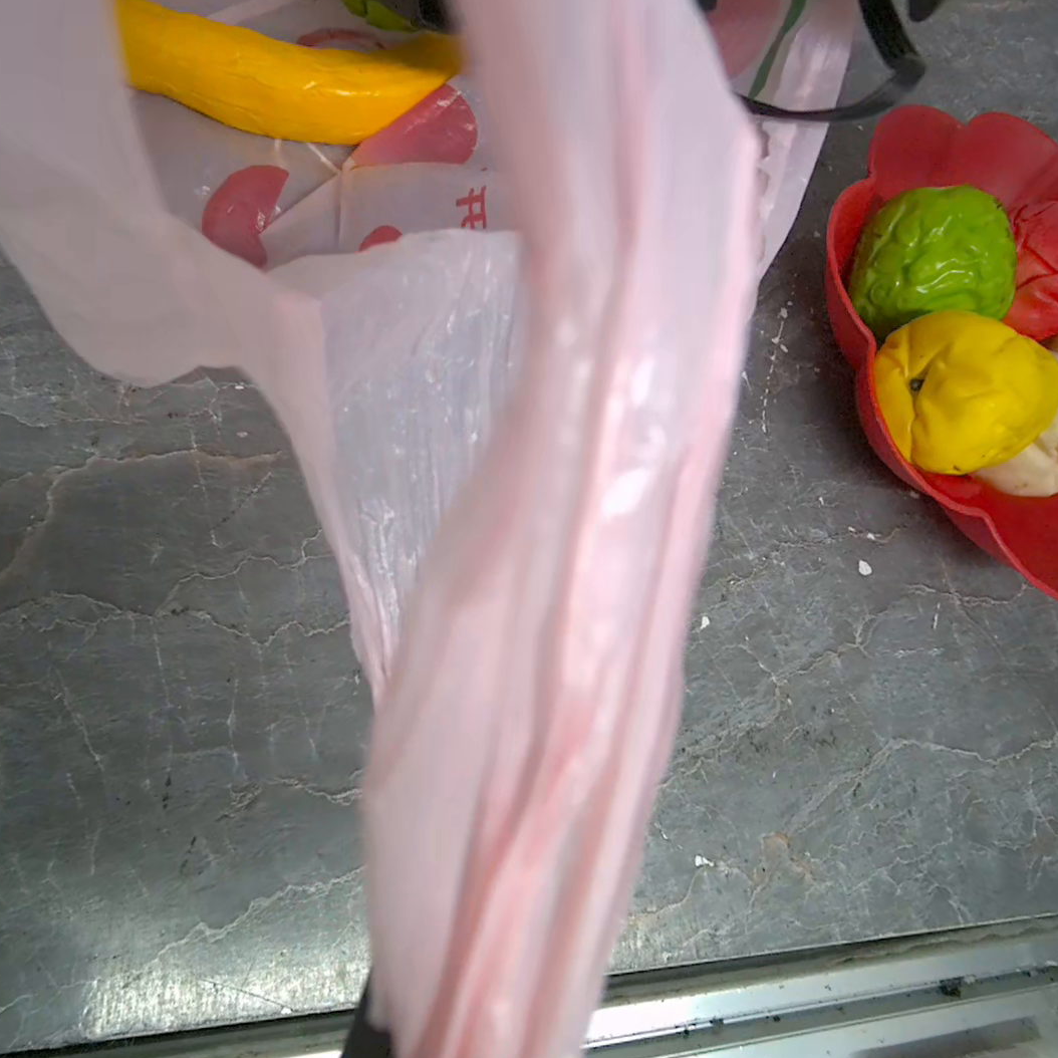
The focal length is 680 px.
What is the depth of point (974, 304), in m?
0.32
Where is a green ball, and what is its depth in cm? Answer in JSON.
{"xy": [936, 258], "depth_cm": 31.5}
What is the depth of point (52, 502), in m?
0.24
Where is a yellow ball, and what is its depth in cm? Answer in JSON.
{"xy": [969, 387], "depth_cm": 28.1}
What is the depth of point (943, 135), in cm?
36.2
